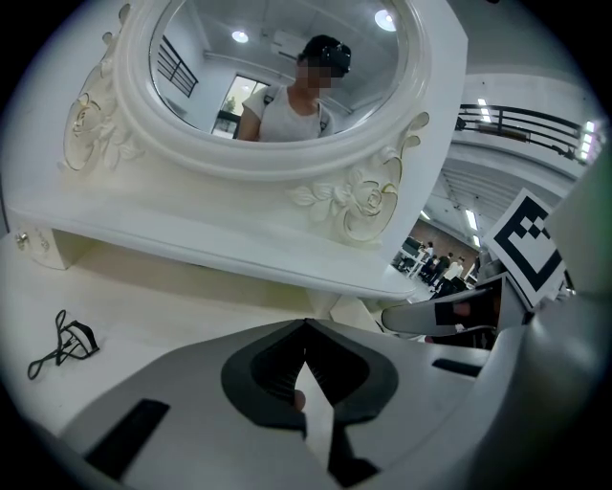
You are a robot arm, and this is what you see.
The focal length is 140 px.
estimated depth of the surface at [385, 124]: 17.0 centimetres
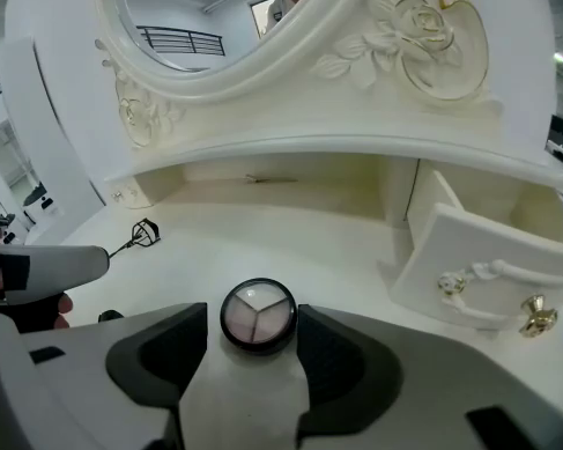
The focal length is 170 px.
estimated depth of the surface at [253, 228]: 19.3 centimetres
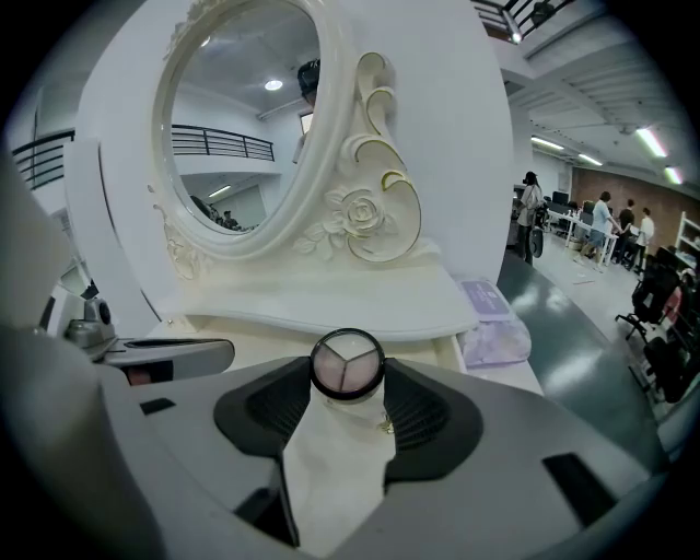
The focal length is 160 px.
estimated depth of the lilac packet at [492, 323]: 16.3 centimetres
